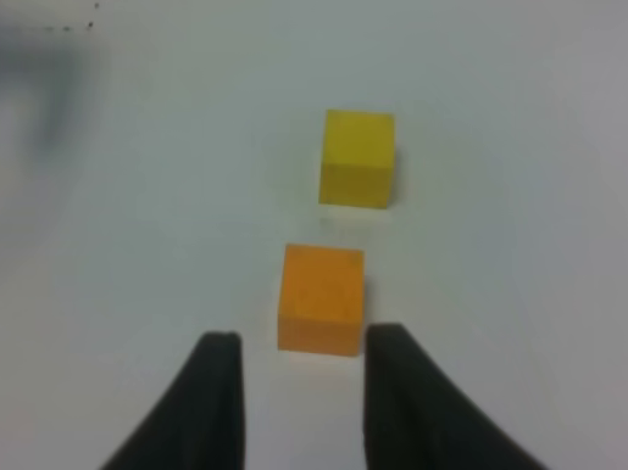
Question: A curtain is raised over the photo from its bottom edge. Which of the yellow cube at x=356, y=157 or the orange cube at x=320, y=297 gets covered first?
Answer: the orange cube

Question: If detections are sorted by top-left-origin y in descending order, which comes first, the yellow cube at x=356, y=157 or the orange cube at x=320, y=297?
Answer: the orange cube

